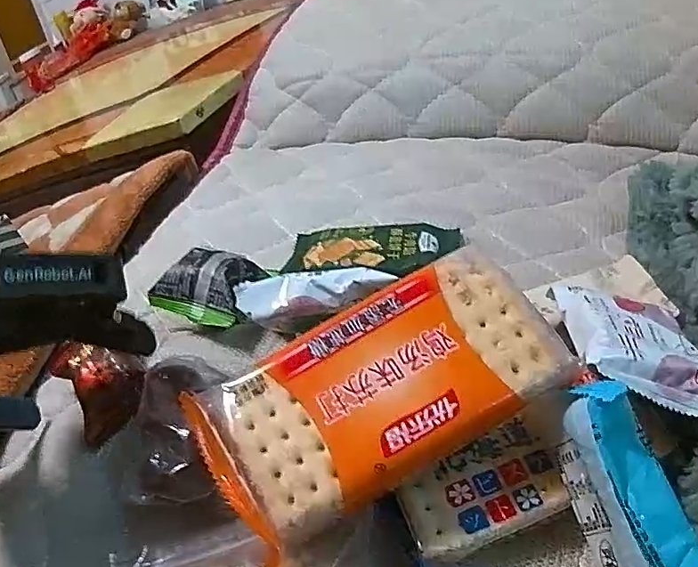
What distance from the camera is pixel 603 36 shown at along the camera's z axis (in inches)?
15.70

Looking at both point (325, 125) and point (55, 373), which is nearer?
point (55, 373)

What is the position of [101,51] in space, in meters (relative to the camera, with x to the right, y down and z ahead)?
(-1.076, -1.081, 2.096)

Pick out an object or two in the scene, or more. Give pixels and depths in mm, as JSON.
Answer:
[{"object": "blue packet", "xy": [630, 507], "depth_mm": 135}, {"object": "white packet", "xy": [639, 356], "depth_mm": 170}, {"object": "orange cracker pack", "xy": [390, 409], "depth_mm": 156}]

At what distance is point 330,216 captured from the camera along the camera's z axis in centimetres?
36.3

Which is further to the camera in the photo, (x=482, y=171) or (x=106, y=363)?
(x=482, y=171)

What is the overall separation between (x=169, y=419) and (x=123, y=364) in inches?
2.34

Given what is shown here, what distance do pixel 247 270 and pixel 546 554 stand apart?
0.647ft

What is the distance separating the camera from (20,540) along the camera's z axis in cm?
22.0

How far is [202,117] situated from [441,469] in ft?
1.855

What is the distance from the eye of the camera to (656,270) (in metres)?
0.278

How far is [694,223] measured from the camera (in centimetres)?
25.1

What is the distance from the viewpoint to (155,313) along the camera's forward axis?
0.327m

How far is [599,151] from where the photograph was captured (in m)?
0.387

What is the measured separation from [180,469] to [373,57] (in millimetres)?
404

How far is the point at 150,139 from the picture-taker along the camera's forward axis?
2.030 ft

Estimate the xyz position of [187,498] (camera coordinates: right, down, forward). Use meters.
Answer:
(-0.060, 0.075, 0.182)

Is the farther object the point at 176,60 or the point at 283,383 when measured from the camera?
the point at 176,60
